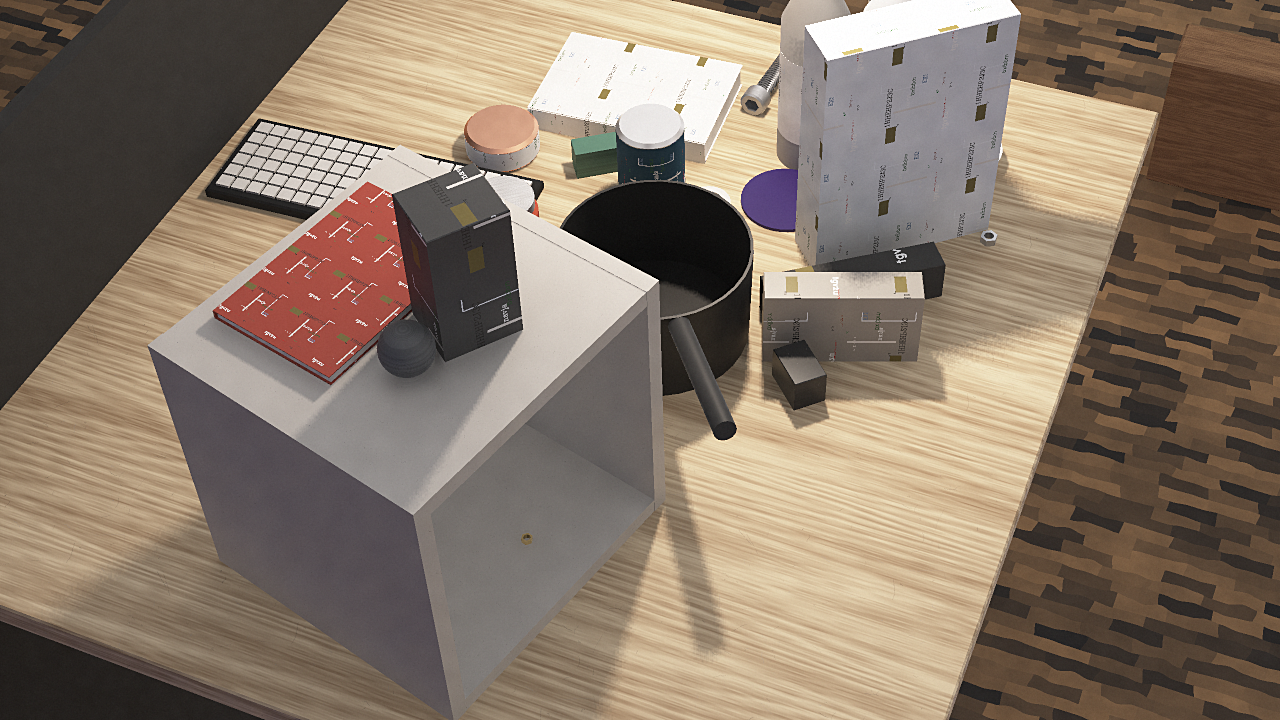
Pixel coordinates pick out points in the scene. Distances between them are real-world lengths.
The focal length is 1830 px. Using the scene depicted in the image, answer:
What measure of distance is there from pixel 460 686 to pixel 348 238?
1.301 feet

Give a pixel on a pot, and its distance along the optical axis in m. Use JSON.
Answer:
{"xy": [689, 274], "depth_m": 1.953}

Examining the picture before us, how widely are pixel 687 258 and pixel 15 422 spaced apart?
71.1 cm

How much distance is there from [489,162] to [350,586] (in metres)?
0.665

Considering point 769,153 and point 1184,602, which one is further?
point 1184,602

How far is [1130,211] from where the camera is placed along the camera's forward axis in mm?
3319

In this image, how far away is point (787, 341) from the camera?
1.846 m

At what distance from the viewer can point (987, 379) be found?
1.846 meters

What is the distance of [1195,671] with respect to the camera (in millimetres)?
2665

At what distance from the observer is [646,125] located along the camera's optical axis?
77.01 inches

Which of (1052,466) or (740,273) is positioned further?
(1052,466)

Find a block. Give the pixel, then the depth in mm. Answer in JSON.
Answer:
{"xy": [594, 155], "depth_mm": 2046}

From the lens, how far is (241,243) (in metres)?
2.011

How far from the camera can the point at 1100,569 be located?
2.791m

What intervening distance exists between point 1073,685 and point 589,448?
119.5cm

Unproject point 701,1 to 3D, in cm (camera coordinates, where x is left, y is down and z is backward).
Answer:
(-12.7, -74.1, -377.6)

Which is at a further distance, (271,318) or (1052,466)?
(1052,466)

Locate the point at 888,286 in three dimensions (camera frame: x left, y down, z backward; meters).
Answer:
(-0.246, -0.073, -1.808)

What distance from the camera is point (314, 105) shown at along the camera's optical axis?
85.28 inches
